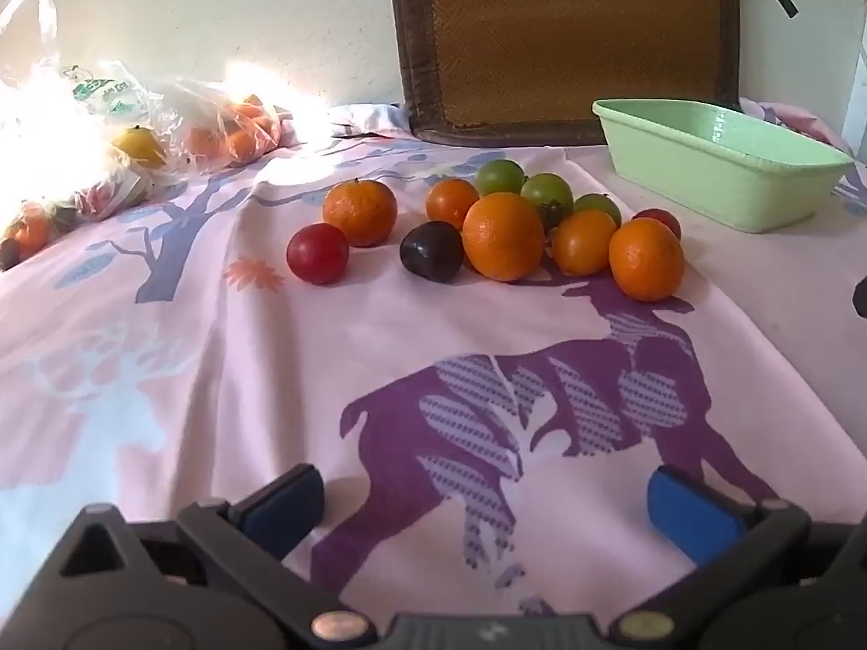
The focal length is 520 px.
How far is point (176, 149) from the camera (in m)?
0.338
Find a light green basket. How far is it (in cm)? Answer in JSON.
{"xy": [748, 173], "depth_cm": 26.6}
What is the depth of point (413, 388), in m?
0.182
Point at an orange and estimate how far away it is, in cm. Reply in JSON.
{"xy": [501, 235], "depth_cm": 22.1}
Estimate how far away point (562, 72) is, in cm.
47.9
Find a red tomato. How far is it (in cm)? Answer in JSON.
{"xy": [315, 251], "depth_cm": 22.5}
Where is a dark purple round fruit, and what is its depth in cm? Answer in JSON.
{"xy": [431, 251], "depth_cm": 23.0}
